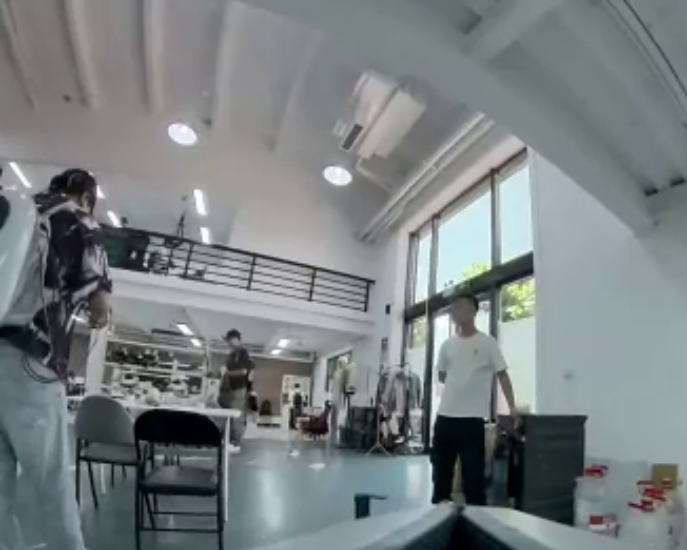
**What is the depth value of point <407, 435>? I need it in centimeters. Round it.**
439

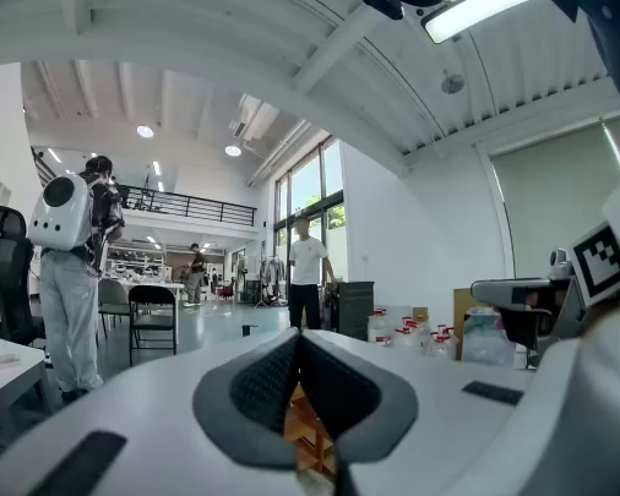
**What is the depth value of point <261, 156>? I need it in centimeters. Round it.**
556

